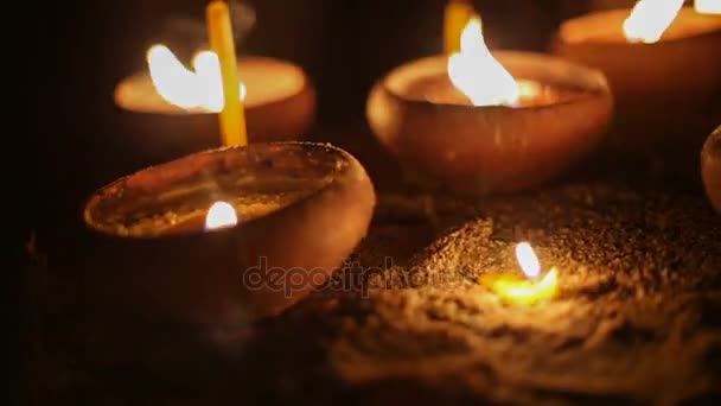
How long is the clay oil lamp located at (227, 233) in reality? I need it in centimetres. 9.8 centimetres
